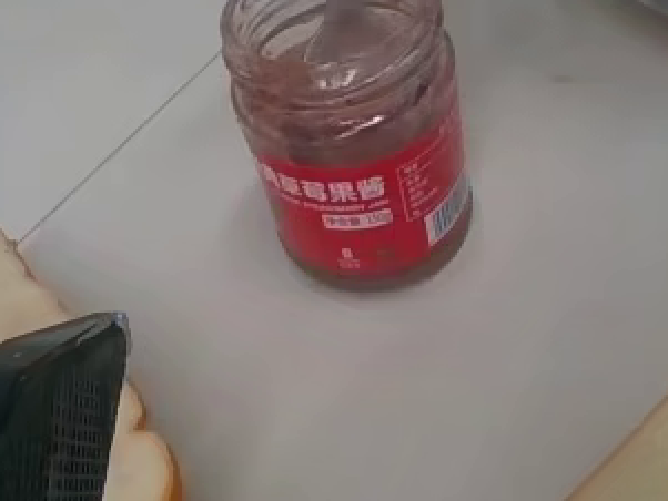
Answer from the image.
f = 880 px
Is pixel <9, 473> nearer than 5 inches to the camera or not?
yes
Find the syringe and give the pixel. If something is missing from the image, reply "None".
None
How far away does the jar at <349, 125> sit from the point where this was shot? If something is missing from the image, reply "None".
about 7.9 inches
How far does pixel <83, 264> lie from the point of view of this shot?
about 11.2 inches
